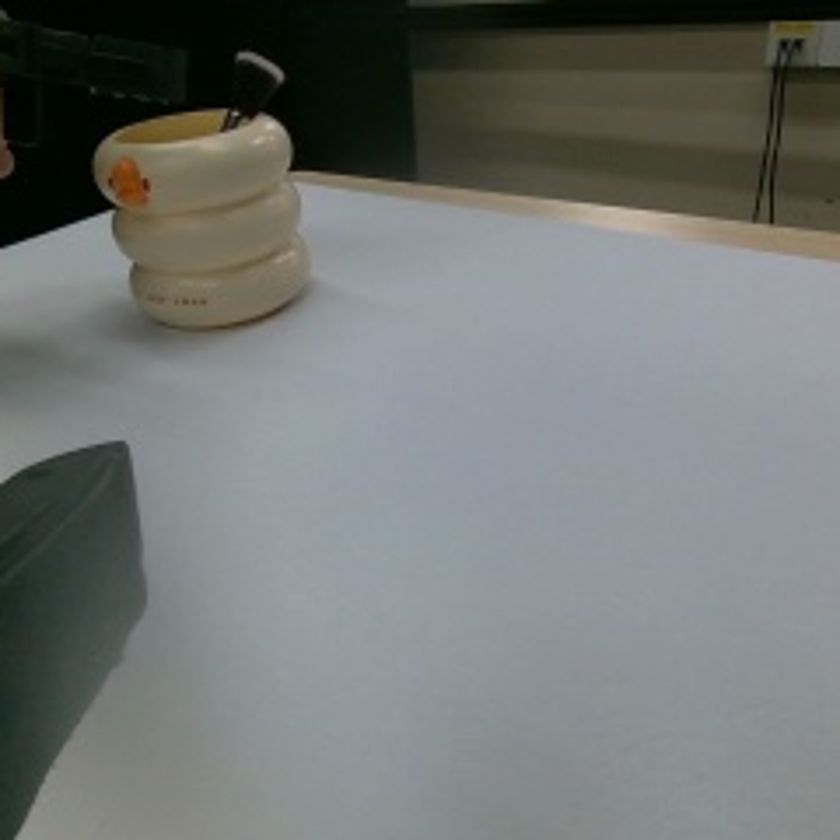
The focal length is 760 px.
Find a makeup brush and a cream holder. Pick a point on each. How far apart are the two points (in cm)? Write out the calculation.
Makeup brush: pixel (253, 75), depth ≈ 40.4 cm
Cream holder: pixel (194, 180), depth ≈ 36.5 cm
Gap across the image ≈ 7.1 cm
Depth gap = 40.4 - 36.5 = 3.9 cm
Straight-line distance = √(gap across the image² + depth gap²) = √(7.1² + 3.9²) = 8.1 cm
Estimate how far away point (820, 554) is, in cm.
23.1
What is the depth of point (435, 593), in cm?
23.4
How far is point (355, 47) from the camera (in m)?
1.345
